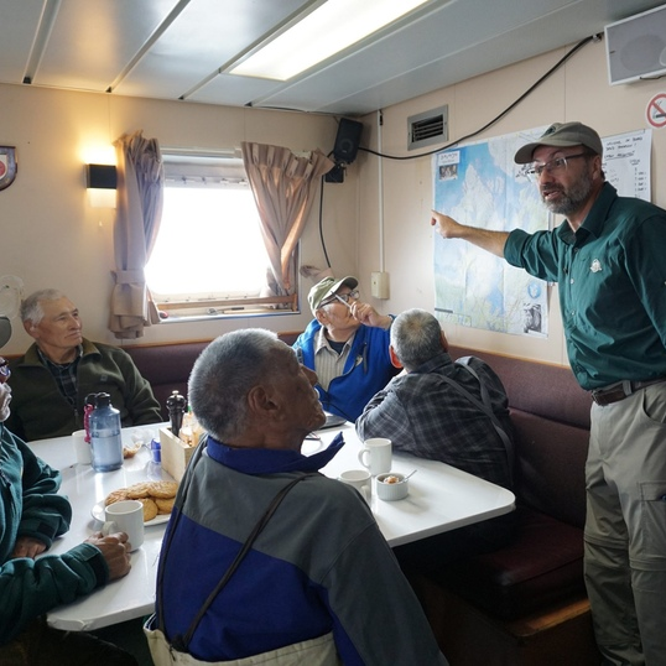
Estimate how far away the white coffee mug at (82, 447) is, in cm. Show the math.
Opposite edges: (78, 430), (85, 465)
Physical span ≈ 12.7 cm
Span in the image = √((85 − 78)² + (465 − 430)²) = 36 px
Focal length ≈ 630 px
Distance = focal length × physical span / span in the image = 630 × 12.7 / 36 = 222.2 cm
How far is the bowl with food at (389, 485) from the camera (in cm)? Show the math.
Opposite edges: (373, 487), (408, 487)
Physical span ≈ 10.3 cm
Span in the image = 408 − 373 = 35 px
Distance = focal length × physical span / span in the image = 630 × 10.3 / 35 = 185.4 cm
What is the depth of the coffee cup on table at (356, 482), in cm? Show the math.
Opposite edges: (339, 474), (370, 497)
Physical span ≈ 11.3 cm
Span in the image = √((370 − 339)² + (497 − 474)²) = 39 px
Distance = focal length × physical span / span in the image = 630 × 11.3 / 39 = 182.5 cm
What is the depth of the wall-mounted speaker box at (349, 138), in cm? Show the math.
Opposite edges: (352, 119), (343, 164)
Physical span ≈ 32.4 cm
Span in the image = √((352 − 343)² + (164 − 119)²) = 46 px
Distance = focal length × physical span / span in the image = 630 × 32.4 / 46 = 443.7 cm
